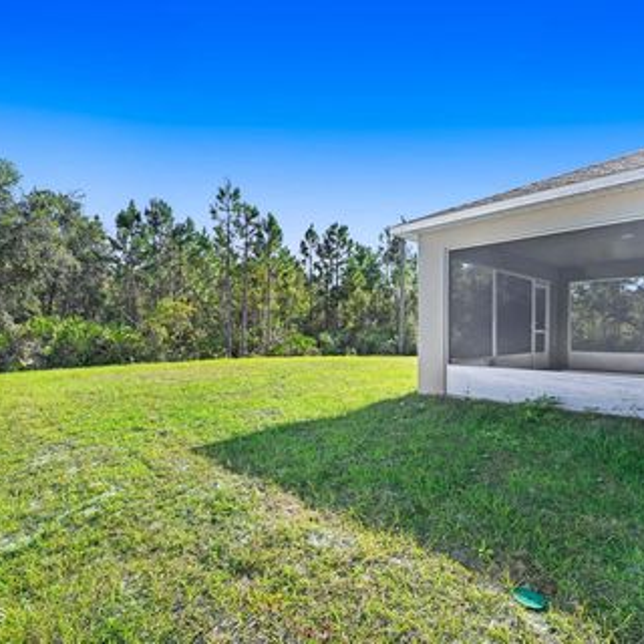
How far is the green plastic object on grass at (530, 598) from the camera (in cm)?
205.3
